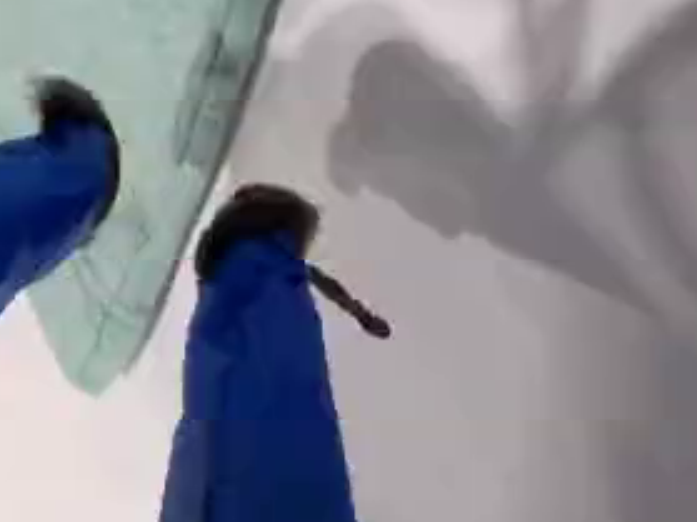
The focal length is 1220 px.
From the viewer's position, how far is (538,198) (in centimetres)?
17.0

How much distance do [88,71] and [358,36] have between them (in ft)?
0.178

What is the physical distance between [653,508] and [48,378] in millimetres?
130

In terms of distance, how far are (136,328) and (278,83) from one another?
2.27 inches

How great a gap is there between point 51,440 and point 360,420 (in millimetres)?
86

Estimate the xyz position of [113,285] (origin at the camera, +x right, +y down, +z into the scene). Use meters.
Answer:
(-0.044, 0.005, 0.224)

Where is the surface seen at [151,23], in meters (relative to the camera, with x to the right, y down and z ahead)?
(-0.032, -0.039, 0.200)

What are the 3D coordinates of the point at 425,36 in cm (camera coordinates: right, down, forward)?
(1.1, -3.1, 17.6)

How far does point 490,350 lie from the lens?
7.06 inches

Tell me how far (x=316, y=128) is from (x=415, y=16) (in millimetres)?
25

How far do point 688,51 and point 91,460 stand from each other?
14.4cm

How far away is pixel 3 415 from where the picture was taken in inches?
10.30

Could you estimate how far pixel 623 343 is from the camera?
16.6cm

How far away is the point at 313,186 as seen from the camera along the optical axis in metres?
0.194

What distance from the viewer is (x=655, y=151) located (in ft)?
0.522

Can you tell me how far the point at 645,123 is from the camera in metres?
0.159

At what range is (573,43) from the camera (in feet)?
0.536

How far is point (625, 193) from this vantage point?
0.162 metres
